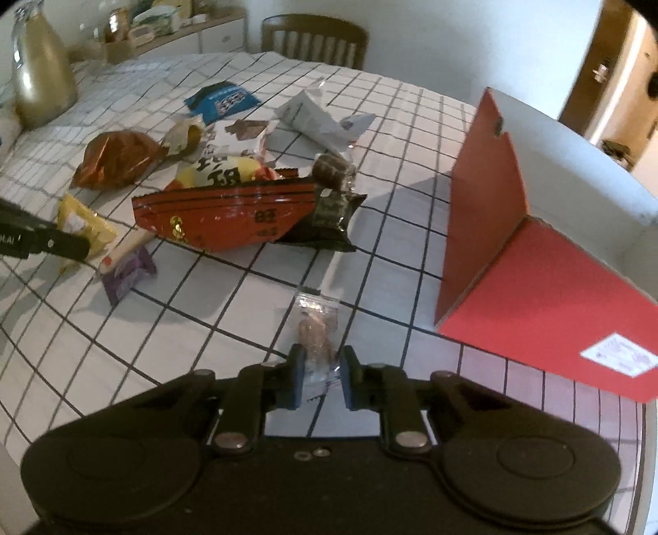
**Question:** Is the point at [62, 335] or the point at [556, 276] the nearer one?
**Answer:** point at [556, 276]

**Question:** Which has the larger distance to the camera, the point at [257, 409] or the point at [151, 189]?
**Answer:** point at [151, 189]

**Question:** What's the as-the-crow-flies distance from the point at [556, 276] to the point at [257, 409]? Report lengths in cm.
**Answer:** 14.1

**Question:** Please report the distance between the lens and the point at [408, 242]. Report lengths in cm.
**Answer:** 24.1

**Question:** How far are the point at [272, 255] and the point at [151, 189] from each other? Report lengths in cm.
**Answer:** 14.9

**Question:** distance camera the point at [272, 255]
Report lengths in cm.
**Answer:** 22.1

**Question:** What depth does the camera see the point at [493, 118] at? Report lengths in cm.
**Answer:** 18.7

